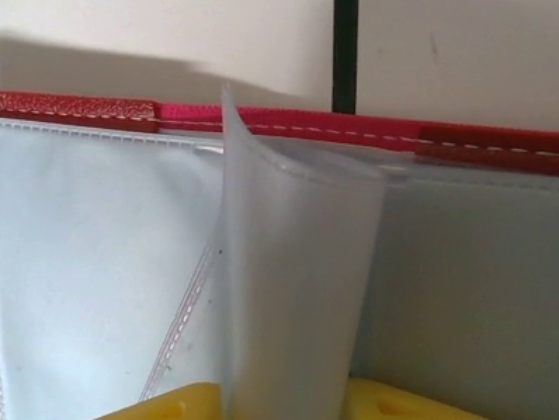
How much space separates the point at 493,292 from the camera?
74 millimetres

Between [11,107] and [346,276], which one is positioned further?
[11,107]

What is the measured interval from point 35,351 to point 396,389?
72 mm

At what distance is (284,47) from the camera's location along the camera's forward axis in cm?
8.9

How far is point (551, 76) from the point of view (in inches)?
2.89

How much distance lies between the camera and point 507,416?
0.248 ft

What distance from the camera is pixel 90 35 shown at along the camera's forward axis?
105mm

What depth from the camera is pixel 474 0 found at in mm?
76

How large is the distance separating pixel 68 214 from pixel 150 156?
2.2cm

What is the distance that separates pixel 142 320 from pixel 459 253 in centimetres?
5.5

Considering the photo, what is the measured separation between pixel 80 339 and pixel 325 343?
0.172 ft

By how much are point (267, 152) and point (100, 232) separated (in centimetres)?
3.8

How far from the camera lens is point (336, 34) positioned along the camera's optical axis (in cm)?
8.5

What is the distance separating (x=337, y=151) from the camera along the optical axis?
80 mm

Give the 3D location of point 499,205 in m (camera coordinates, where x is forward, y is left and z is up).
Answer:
(0.071, -0.028, 0.001)

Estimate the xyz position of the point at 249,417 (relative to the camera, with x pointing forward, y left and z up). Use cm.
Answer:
(8.3, 0.5, -3.1)

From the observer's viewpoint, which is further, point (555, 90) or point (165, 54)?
point (165, 54)

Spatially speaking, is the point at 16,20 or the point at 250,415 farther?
the point at 16,20

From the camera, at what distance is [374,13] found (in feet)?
0.268

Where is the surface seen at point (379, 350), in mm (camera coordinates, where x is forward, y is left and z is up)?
(82, -15, -21)

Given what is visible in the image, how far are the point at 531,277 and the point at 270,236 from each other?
0.112ft
